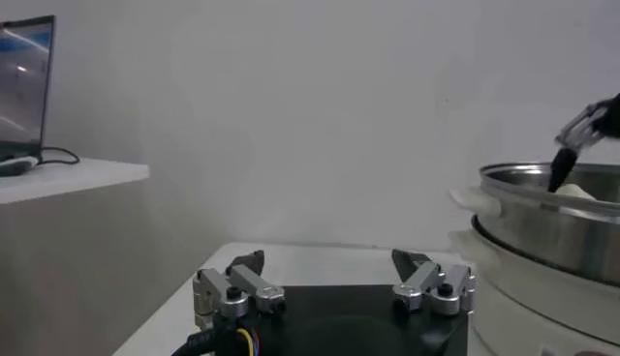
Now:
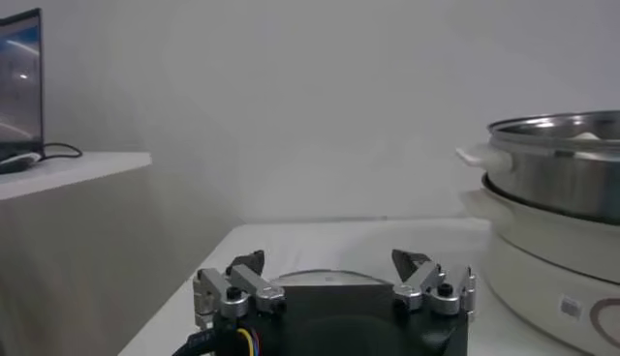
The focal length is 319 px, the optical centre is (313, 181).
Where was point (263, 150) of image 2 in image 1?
[259, 170]
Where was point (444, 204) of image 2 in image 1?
[433, 238]
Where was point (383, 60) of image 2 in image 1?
[383, 94]
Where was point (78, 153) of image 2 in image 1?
[75, 159]
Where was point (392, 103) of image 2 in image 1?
[390, 135]
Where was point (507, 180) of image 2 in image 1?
[495, 225]
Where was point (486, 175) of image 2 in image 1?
[476, 217]
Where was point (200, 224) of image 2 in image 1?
[189, 238]
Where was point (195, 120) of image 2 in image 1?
[195, 135]
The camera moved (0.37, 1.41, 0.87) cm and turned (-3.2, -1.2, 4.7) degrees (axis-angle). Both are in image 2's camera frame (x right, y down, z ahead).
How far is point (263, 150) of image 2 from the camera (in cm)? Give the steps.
Same point in image 1: (259, 170)
Lens distortion: small
With the camera's turn undone = (259, 170) rotated by (3.2, 1.2, -4.7) degrees = (264, 156)
Parallax in y = 156 - 150 = 6 px, too small to triangulate
Depth ~ 72.1 cm
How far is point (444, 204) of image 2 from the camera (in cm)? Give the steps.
Same point in image 1: (433, 238)
Lens distortion: small
With the camera's turn undone = (433, 238) rotated by (3.2, 1.2, -4.7) degrees = (443, 210)
Parallax in y = 210 - 204 = 6 px, too small to triangulate
Depth ~ 68.9 cm
